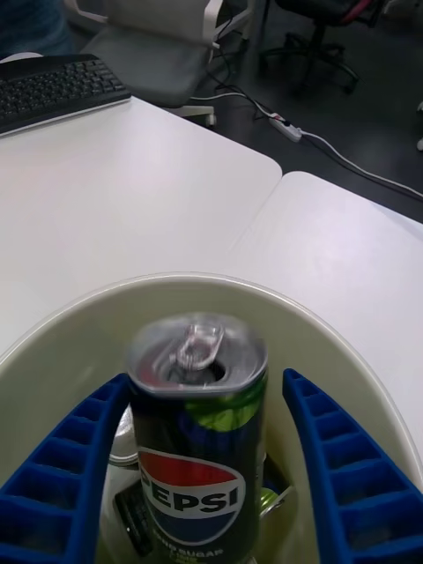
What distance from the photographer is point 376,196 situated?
1758mm

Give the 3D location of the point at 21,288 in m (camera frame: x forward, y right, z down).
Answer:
(0.429, -0.235, 0.006)

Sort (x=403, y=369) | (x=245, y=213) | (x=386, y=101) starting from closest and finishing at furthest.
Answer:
(x=403, y=369)
(x=245, y=213)
(x=386, y=101)

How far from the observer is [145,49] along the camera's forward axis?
147.2cm

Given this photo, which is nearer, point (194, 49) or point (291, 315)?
point (291, 315)

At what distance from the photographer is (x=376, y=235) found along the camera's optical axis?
1.723 ft

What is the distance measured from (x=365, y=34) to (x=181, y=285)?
3.32 metres

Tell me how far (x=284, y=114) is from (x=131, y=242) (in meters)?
1.93

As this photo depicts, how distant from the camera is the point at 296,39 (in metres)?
2.28

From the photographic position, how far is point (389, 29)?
269.5 cm

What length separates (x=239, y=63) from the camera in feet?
7.55

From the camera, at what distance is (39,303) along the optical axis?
0.42 metres

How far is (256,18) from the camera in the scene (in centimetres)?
258.2

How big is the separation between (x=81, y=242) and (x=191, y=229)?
0.503 feet

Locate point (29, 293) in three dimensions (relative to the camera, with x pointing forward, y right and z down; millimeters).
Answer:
(427, -224, 12)

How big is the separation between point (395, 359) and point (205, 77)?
7.491ft

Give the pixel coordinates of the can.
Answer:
[198, 441]

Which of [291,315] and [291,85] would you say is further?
[291,85]
